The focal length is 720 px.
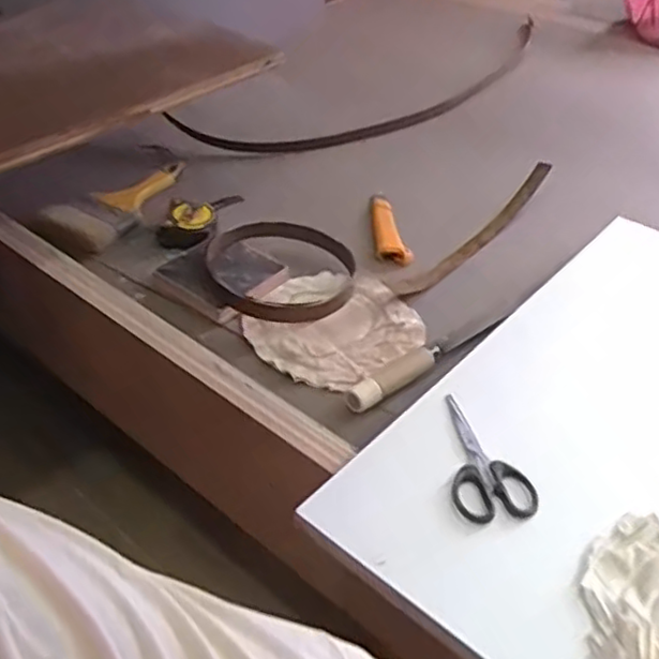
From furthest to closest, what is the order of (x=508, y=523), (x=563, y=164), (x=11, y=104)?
(x=563, y=164), (x=11, y=104), (x=508, y=523)

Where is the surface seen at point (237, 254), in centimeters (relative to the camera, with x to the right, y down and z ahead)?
(-11.0, -9.0, 86.0)

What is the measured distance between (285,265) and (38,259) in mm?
281

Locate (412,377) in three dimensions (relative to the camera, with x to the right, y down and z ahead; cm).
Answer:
(8.2, 4.8, 72.0)

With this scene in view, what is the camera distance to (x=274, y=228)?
0.893 meters

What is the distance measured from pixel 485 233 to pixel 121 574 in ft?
2.562

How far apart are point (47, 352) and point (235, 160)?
1.329 ft

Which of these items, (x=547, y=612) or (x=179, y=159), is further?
(x=179, y=159)

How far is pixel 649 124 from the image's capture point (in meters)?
1.074

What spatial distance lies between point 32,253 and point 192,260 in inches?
7.03

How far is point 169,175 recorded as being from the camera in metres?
1.027

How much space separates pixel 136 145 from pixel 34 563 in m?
0.905

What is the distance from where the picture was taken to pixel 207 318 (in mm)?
785

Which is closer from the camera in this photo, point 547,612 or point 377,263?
point 547,612

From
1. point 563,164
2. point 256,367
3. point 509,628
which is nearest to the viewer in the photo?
point 509,628

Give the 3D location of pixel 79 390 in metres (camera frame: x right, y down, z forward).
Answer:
(-0.317, 0.078, 0.908)

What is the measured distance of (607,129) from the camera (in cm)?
104.8

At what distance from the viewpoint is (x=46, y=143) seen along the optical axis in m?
0.719

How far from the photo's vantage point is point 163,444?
93.3cm

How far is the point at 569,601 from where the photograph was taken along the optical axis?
50.4 centimetres

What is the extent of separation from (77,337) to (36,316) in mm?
55

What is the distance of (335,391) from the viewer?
718mm

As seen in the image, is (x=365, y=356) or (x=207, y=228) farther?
(x=207, y=228)
